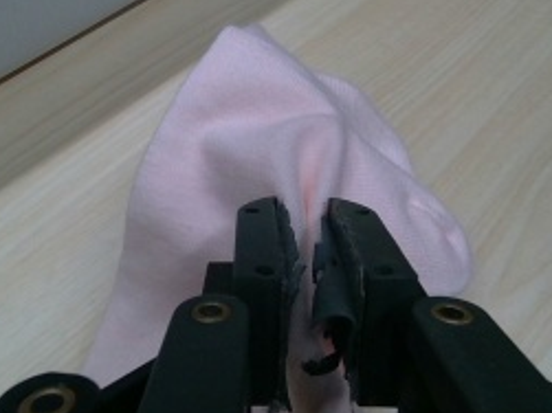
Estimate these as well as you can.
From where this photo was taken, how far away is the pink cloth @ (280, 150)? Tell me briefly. Close to 10 centimeters.
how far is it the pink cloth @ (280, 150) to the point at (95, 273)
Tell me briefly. Roughly 9 centimeters.
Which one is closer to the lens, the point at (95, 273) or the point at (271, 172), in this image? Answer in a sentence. It looks like the point at (271, 172) is nearer.
